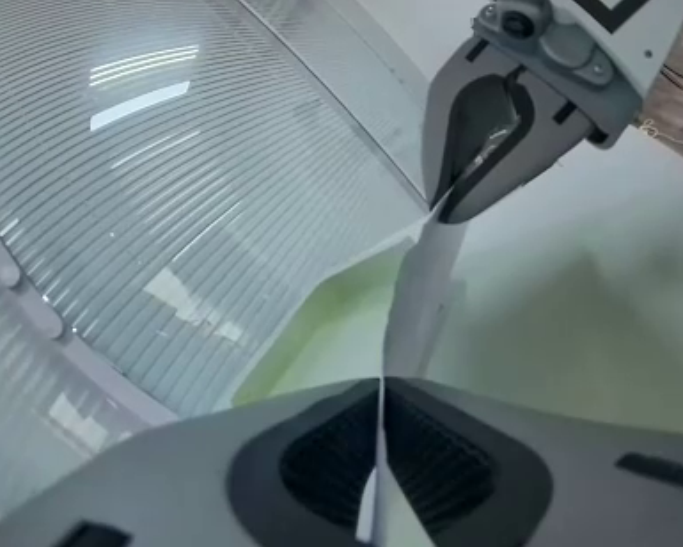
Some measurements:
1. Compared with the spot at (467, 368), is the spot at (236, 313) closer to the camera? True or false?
false
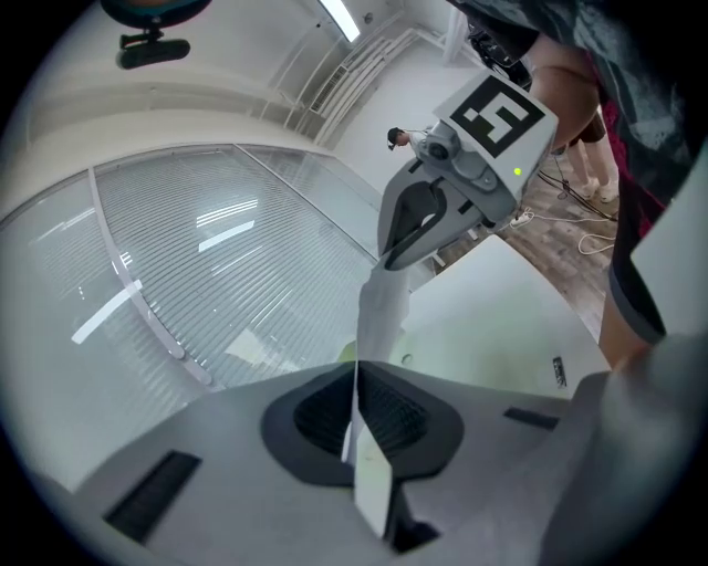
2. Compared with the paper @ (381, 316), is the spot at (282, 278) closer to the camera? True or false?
false
